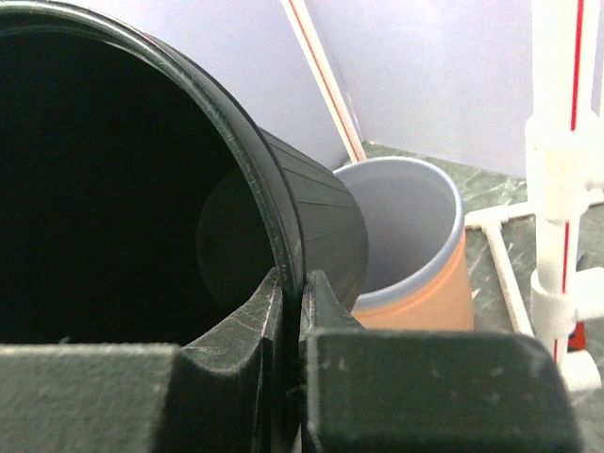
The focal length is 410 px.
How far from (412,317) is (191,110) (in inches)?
13.95

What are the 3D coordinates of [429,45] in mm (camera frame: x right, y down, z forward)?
(247, -350, 780)

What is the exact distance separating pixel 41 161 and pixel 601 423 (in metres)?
0.65

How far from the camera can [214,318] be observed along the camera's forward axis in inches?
10.62

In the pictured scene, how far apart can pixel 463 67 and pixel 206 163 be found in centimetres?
67.1

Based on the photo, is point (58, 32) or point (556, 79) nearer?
point (58, 32)

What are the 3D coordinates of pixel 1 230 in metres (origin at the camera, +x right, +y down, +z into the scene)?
(-0.158, 0.002, 0.219)

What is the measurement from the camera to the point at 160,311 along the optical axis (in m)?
0.26

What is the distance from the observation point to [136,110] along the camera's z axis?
20.4 centimetres

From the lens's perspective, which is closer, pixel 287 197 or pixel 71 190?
pixel 287 197

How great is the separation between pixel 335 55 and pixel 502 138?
0.45 metres

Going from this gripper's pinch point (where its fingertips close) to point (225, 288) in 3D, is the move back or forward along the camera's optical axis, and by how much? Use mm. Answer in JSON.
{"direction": "forward", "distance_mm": 123}

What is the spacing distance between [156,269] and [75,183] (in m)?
0.07

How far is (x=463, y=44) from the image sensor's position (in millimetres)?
721

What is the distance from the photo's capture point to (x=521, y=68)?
0.67 metres

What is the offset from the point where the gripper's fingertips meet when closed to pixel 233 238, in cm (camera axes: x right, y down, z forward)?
(-4.4, -1.0, 12.3)

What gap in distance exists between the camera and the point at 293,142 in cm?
101.8

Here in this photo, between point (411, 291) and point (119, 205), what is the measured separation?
306mm

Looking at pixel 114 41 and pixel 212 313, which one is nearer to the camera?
pixel 114 41

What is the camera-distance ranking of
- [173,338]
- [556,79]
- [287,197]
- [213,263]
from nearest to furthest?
[287,197] → [556,79] → [173,338] → [213,263]

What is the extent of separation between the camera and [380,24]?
0.83 metres

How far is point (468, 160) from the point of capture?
2.978 feet

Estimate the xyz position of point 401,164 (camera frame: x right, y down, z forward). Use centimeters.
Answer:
(13.9, -8.6, 56.6)

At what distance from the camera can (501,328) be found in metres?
0.63

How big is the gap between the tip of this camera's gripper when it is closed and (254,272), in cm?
12.7

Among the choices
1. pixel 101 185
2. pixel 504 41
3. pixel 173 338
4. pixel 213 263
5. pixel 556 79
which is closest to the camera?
pixel 556 79

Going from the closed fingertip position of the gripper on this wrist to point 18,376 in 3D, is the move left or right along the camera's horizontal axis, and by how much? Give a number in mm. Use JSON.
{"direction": "left", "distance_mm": 22}
